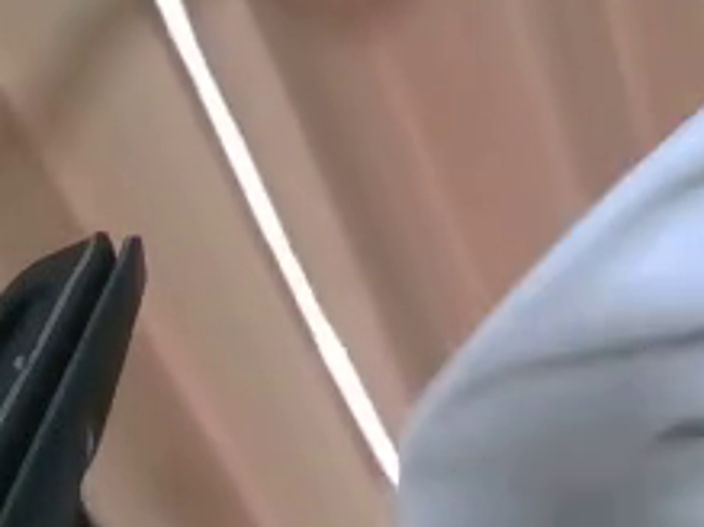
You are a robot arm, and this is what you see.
Would the spot at pixel x=220, y=351 be more than 1.8 meters from the camera in this shot?
Answer: no
Depth estimate for the spot at pixel x=339, y=110, please. Tell me briefly.
Answer: Roughly 0.690 meters.
Give an estimate of the distance between the spot at pixel x=493, y=268 and the spot at pixel x=339, y=110. Answer in a sentence.
Answer: I'd say 0.184 meters.
Report the depth value at the spot at pixel x=493, y=268. Answer in a sentence.
Answer: The camera is 0.792 meters from the spot at pixel x=493, y=268.
